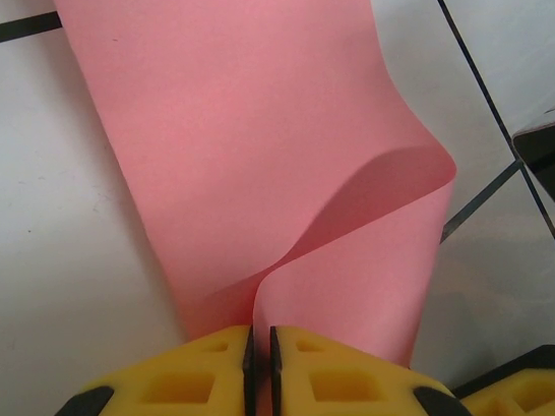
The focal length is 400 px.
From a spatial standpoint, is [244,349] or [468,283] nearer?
[244,349]

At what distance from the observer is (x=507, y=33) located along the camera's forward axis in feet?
0.597

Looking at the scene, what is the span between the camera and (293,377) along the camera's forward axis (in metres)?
0.067

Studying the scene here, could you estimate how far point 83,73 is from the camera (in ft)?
0.286

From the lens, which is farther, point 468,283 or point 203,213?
point 468,283

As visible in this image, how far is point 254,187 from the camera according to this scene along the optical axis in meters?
0.102

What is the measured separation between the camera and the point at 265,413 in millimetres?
84

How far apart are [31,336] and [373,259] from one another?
0.279ft

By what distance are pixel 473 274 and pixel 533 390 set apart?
0.044 m

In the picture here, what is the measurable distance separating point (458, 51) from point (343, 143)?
0.080 meters

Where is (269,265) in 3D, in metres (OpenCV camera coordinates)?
(-0.002, 0.014, 0.101)

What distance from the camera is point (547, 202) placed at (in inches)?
6.85

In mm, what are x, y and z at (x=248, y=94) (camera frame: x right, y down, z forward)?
(-8, -30, 105)

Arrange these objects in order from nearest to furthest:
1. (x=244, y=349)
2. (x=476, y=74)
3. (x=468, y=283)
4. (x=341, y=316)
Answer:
(x=244, y=349)
(x=341, y=316)
(x=468, y=283)
(x=476, y=74)

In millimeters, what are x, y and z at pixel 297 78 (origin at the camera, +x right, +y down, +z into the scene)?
(6, -37, 115)

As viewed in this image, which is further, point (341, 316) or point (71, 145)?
point (341, 316)

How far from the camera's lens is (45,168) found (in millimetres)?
81

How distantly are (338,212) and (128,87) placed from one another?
0.063 metres

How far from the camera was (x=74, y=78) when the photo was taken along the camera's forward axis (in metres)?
0.087

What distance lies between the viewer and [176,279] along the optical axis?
0.090 metres

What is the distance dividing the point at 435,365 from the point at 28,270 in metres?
0.116

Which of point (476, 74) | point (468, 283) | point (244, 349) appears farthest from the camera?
point (476, 74)

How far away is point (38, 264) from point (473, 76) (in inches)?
6.51
